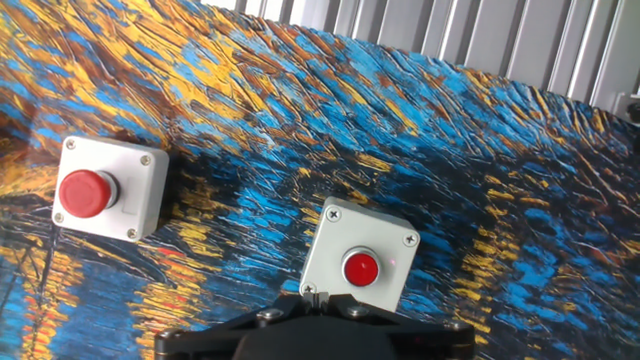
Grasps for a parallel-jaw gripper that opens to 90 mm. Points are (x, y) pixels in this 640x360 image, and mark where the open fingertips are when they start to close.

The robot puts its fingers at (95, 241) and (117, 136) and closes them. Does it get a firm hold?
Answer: Yes

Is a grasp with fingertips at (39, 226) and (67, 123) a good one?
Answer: No

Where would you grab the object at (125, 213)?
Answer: [[92, 242], [103, 133]]

